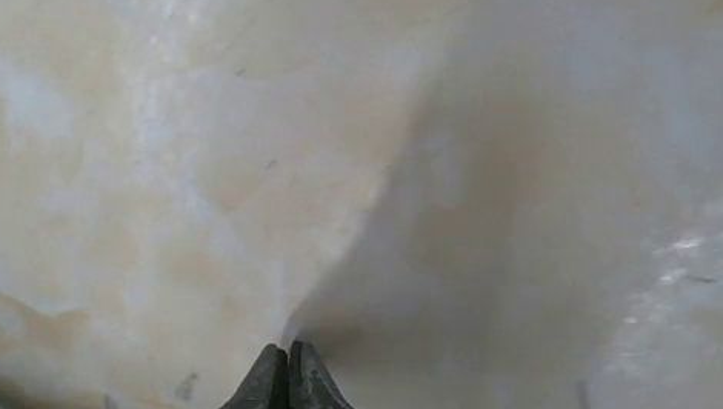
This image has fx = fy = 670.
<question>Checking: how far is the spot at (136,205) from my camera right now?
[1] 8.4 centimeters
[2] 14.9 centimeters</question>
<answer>2</answer>
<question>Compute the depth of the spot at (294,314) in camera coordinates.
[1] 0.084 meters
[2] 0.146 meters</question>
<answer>2</answer>
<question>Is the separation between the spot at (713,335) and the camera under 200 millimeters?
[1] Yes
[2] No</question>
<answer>1</answer>
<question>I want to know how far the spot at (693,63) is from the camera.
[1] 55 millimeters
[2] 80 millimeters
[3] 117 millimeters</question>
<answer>3</answer>
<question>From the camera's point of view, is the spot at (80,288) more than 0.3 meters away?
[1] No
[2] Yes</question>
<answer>1</answer>
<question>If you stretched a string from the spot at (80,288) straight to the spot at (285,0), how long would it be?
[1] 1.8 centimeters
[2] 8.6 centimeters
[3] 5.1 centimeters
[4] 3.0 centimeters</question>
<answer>2</answer>
